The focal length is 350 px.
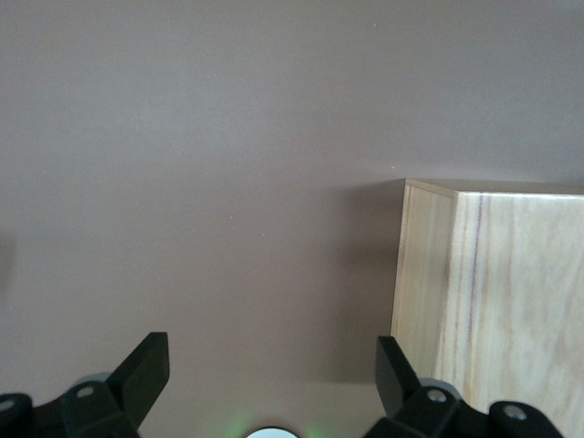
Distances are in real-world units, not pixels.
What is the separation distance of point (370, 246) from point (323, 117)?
9.64 inches

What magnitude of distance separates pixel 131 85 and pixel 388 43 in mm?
438

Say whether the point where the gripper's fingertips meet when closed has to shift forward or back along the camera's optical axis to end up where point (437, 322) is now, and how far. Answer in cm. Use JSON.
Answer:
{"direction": "forward", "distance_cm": 29.6}

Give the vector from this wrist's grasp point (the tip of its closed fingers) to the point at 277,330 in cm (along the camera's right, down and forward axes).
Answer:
(-2.2, 14.5, 51.4)

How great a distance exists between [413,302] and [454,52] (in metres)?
0.419

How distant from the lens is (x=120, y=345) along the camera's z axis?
0.686 metres

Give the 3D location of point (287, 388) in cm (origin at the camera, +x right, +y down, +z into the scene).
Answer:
(-1.4, 32.9, 70.1)

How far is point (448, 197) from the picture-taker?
1.454 ft

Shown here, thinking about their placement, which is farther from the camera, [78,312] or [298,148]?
[78,312]

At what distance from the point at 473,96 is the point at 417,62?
112 mm

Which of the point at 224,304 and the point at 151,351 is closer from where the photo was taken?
the point at 151,351

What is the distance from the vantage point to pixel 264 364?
0.691 m

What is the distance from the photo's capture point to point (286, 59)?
1.932ft

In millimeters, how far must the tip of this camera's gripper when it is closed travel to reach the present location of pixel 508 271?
386

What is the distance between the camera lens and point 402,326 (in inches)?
24.22

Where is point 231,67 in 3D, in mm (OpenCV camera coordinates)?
(-107, -262, 592)

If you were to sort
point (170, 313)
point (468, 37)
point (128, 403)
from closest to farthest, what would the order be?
point (128, 403) → point (468, 37) → point (170, 313)

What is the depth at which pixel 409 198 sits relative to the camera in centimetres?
60.7

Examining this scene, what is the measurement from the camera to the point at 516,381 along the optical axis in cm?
46.5

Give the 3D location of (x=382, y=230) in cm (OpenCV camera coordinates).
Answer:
(15.9, 1.4, 64.1)

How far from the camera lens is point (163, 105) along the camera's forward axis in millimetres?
604

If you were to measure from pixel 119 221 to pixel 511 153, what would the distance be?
709mm

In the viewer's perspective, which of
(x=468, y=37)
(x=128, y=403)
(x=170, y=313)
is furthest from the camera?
(x=170, y=313)

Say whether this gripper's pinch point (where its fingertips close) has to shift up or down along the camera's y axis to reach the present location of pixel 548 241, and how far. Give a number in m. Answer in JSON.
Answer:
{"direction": "up", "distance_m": 0.040}

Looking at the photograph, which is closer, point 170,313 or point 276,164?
point 276,164

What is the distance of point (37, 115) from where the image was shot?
608 mm

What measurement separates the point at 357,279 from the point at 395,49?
404 mm
